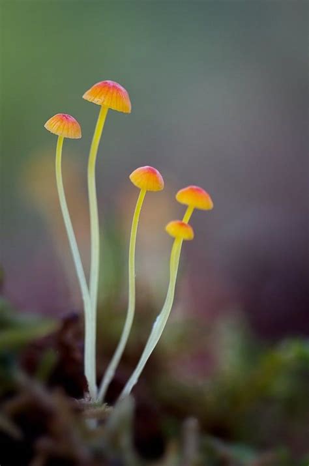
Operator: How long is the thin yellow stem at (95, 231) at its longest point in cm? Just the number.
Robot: 4.7
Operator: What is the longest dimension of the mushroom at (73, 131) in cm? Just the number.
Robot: 5.0
